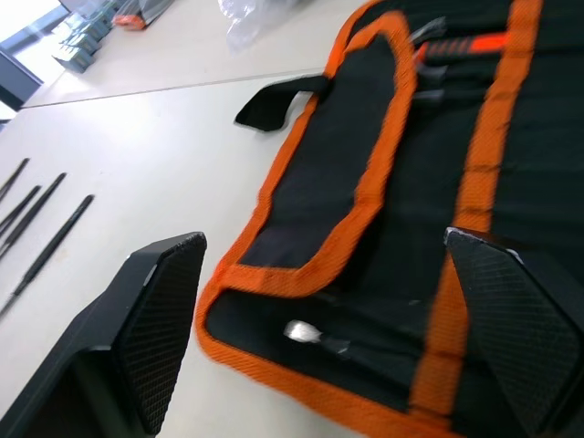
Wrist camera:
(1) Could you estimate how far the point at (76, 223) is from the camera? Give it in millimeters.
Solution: About 259 mm
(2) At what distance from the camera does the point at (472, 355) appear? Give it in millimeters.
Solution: About 93 mm
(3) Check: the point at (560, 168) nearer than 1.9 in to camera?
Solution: No
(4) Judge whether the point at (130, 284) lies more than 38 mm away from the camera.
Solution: Yes
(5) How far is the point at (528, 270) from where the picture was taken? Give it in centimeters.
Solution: About 6.8 cm
